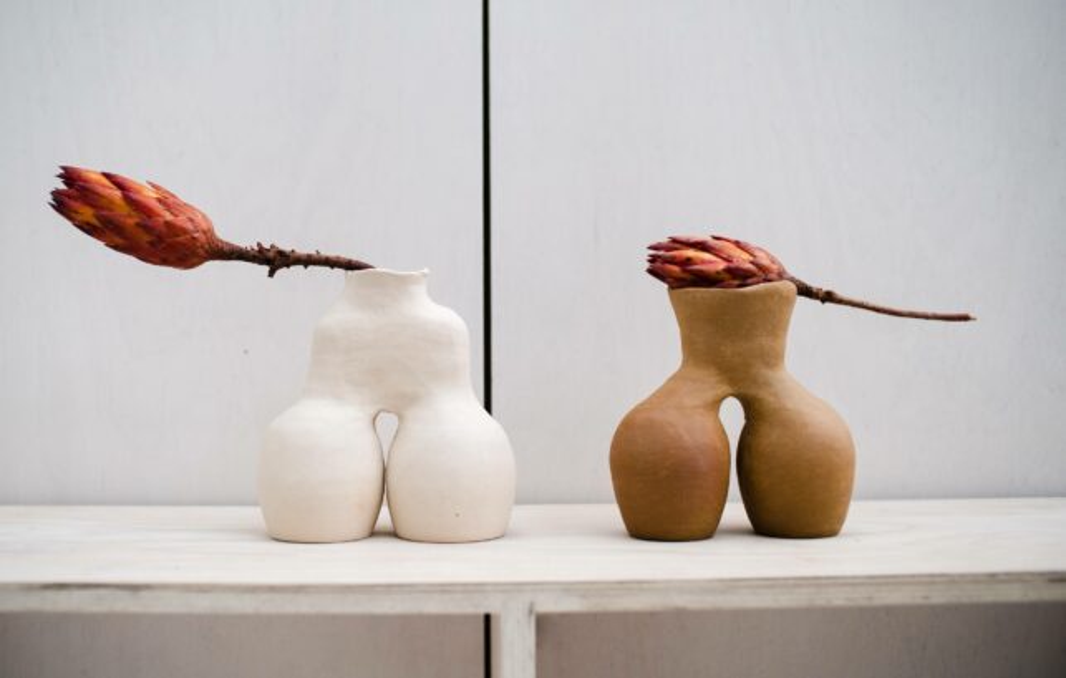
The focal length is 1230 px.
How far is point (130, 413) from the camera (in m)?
0.89
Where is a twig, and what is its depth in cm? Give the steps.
Position in the image: (869, 305)
Edge pixels: (788, 279), (975, 319)
Size in pixels = √((975 − 788)² + (319 − 279)²) = 191 px
Actual size ≈ 11.5 cm
Depth = focal length × actual size ÷ size in pixels = 1230 × 11.5 ÷ 191 = 74.1 cm
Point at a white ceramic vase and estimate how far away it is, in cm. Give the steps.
Position in the image: (428, 438)
Edge pixels: (368, 534), (398, 272)
Size in pixels = √((398 − 368)² + (534 − 272)²) = 264 px
Actual size ≈ 15.2 cm
Depth = focal length × actual size ÷ size in pixels = 1230 × 15.2 ÷ 264 = 70.8 cm
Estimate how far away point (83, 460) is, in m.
0.89
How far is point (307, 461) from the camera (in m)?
0.69
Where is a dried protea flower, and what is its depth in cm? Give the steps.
Position in the image: (745, 272)
Edge pixels: (649, 246), (973, 319)
Size in pixels = √((973 − 649)² + (319 − 246)²) = 332 px
Actual size ≈ 19.4 cm
Depth = focal length × actual size ÷ size in pixels = 1230 × 19.4 ÷ 332 = 71.9 cm
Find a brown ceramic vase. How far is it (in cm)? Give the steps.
Position in the image: (697, 441)
Edge pixels: (707, 537), (743, 289)
Size in pixels = √((743 − 707)² + (537 − 289)²) = 251 px
Actual size ≈ 14.5 cm
Depth = focal length × actual size ÷ size in pixels = 1230 × 14.5 ÷ 251 = 71.1 cm
